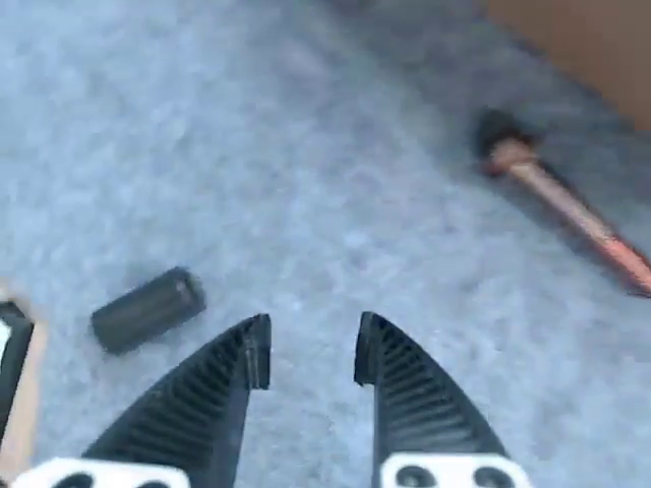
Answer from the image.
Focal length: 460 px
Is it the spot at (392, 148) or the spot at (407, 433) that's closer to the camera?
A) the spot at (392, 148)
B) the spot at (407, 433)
B
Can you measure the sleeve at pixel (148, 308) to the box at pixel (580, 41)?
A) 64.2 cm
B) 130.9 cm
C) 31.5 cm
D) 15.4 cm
D
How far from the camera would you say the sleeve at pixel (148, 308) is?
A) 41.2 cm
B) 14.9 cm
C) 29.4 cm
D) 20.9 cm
B
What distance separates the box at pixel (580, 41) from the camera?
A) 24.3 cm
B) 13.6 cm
B
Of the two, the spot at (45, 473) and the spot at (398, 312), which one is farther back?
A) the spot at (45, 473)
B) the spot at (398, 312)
B
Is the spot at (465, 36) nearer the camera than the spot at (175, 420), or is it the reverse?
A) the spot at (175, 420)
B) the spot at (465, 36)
A
